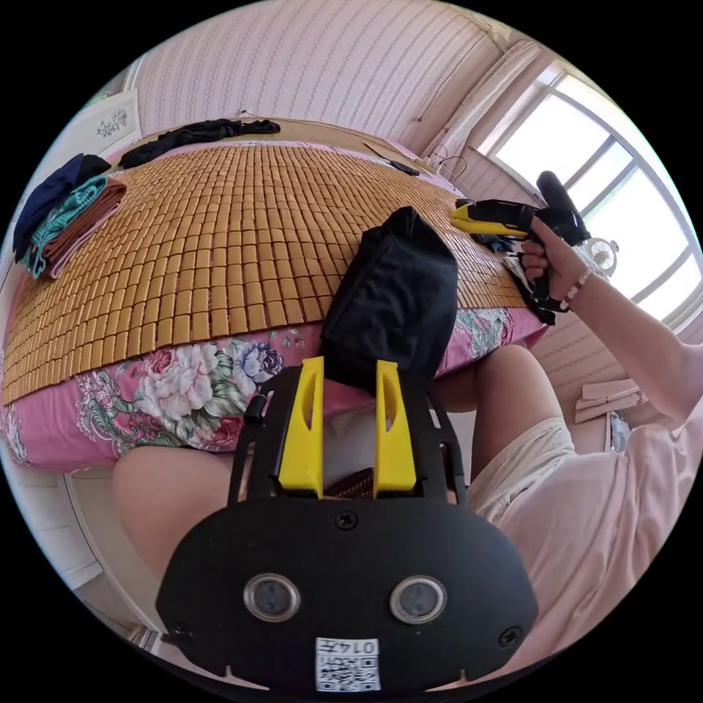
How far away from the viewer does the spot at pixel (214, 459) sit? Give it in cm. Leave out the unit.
19.9
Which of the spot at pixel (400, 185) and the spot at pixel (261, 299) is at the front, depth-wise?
spot at pixel (261, 299)
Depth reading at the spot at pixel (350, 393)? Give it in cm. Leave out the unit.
27.5
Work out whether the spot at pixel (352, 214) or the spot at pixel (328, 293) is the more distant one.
spot at pixel (352, 214)
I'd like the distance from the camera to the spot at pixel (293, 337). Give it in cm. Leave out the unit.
24.9
